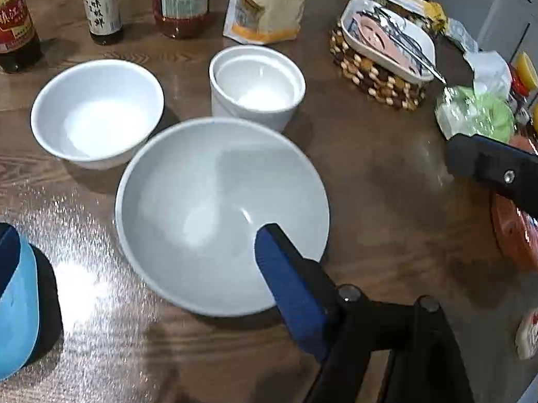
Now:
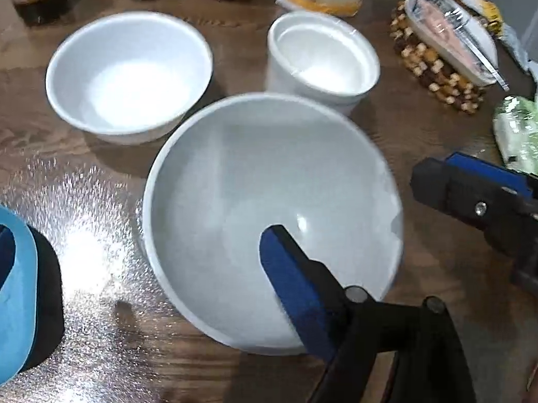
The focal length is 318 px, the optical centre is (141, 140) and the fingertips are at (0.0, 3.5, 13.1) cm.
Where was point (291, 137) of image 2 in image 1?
[232, 151]
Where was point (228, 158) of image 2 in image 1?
[181, 173]
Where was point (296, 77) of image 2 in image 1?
[233, 103]
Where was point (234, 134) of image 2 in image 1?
[185, 153]
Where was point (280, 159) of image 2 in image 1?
[226, 170]
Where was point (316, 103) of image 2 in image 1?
[252, 122]
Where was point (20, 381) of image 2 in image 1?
[27, 372]
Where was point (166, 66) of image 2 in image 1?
[127, 102]
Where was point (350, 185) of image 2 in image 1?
[285, 186]
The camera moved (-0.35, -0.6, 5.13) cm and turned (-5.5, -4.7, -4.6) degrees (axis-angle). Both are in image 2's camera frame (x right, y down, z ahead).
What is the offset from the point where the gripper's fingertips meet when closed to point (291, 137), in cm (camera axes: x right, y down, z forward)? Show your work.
Match in image 1: (232, 151)
Lens distortion: too large to triangulate
Depth ~ 18.3 cm
Right of the camera ~ 9.4 cm
Down from the camera ~ -0.2 cm
From the fingertips = (right, down, depth) - fingertips = (9.4, -0.2, 18.3) - (0.0, 3.5, 13.1) = (9.4, -3.7, 5.2) cm
If I closed now, would that point be between the fingertips? no
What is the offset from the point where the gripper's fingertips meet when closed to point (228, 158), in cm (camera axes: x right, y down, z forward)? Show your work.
Match in image 1: (181, 173)
Lens distortion: too large to triangulate
Depth ~ 19.0 cm
Right of the camera ~ 5.4 cm
Down from the camera ~ 1.1 cm
From the fingertips = (right, down, depth) - fingertips = (5.4, 1.1, 19.0) - (0.0, 3.5, 13.1) = (5.4, -2.4, 5.9) cm
If I closed now, would that point be between the fingertips? no
